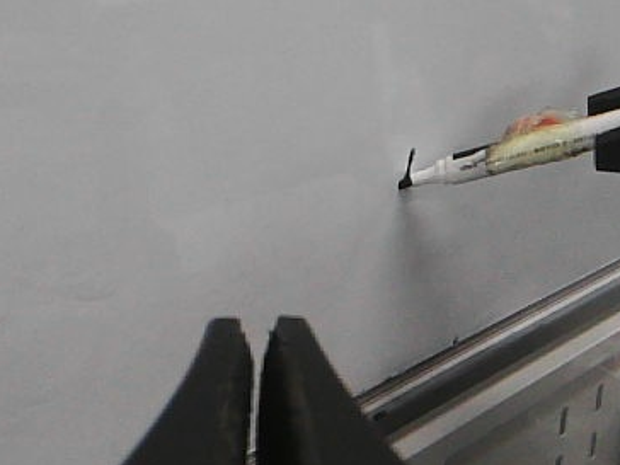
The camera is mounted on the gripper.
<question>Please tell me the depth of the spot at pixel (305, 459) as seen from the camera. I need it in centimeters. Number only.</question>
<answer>8.1</answer>
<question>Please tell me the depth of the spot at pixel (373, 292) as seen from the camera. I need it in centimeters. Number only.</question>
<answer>42.9</answer>
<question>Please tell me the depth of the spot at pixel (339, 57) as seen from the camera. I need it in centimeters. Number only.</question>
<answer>36.3</answer>
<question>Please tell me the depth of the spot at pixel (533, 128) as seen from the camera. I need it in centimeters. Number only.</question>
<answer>39.2</answer>
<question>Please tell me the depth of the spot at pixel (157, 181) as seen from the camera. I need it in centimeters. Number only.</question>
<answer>32.7</answer>
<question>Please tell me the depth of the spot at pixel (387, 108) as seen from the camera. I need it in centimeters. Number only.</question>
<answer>39.1</answer>
